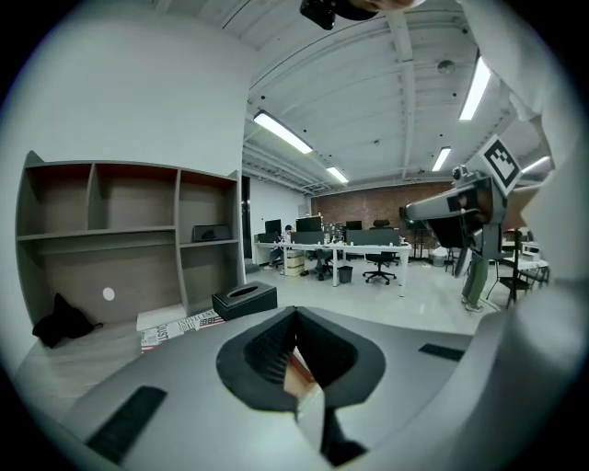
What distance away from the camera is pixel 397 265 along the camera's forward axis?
338.3cm

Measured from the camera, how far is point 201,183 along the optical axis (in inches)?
21.41

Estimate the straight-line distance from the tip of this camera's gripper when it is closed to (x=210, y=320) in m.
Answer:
0.424

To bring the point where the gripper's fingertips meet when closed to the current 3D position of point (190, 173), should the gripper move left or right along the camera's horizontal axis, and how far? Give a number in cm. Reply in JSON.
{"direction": "left", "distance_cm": 40.3}

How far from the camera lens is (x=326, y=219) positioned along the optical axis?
5630 mm

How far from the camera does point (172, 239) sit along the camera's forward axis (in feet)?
1.521

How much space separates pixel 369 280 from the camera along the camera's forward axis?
2.614 meters

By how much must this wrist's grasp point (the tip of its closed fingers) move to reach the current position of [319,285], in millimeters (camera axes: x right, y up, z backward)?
(507, -893, -2490)

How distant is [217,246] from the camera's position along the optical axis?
24.82 inches

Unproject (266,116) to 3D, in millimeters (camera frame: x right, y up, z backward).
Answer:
(-329, 1482, -1364)

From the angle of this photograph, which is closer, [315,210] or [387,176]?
[387,176]

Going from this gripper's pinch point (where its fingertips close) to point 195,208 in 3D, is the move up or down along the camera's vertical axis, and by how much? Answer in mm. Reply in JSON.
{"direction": "up", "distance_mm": 185}

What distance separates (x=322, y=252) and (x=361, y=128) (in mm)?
2646

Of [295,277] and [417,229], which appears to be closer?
[295,277]

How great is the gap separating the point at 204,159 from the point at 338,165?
3.986 metres

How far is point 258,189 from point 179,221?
398.1 cm

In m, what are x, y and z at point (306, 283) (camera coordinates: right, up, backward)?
(0.275, -0.951, -2.739)

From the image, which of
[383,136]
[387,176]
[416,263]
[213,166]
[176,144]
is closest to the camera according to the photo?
[176,144]

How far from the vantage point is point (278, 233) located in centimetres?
343.7

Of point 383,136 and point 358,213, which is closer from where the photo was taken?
point 383,136

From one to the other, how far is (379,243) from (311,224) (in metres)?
1.317

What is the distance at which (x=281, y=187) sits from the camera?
4896 mm

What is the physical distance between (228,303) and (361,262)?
4379mm

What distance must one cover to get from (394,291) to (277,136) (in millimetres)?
3573

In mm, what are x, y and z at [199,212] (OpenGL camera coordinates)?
(-433, 112, -564)

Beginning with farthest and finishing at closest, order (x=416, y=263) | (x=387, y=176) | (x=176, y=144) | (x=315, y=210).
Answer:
(x=315, y=210), (x=387, y=176), (x=416, y=263), (x=176, y=144)

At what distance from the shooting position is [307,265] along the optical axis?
13.582 feet
